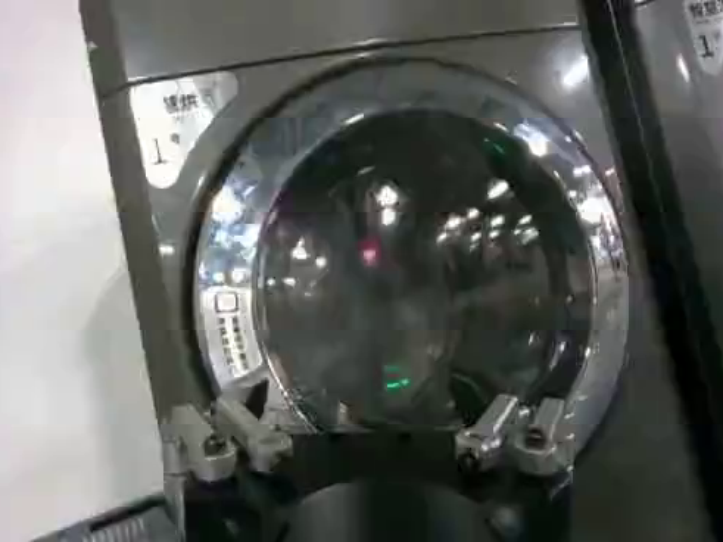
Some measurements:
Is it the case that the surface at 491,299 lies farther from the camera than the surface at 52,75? No
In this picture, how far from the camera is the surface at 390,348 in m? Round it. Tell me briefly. It's 0.61 m away.
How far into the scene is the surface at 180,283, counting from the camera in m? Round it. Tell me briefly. About 0.55 m from the camera.
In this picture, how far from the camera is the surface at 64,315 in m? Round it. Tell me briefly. The surface at 64,315 sits about 1.16 m away.
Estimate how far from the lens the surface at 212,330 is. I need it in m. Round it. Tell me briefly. The camera is 0.54 m from the surface at 212,330.
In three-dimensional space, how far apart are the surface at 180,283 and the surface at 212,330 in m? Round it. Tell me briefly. It comes to 0.07 m.
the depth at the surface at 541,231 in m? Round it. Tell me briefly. The surface at 541,231 sits about 0.66 m away.
